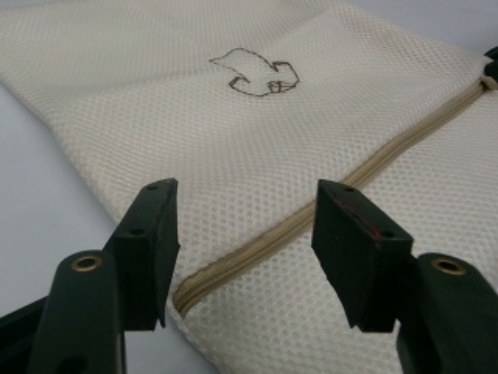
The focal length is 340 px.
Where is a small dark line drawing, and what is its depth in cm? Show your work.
Pixel: (256, 72)
Edges: (210, 60), (295, 87)
Size in the image = √((295 − 210)² + (87 − 60)²) = 89 px
Actual size ≈ 7.2 cm
Depth = focal length × actual size ÷ size in the image = 340 × 7.2 ÷ 89 = 27.5 cm
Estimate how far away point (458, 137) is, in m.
0.228
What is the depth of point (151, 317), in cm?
7.7
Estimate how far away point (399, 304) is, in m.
0.072
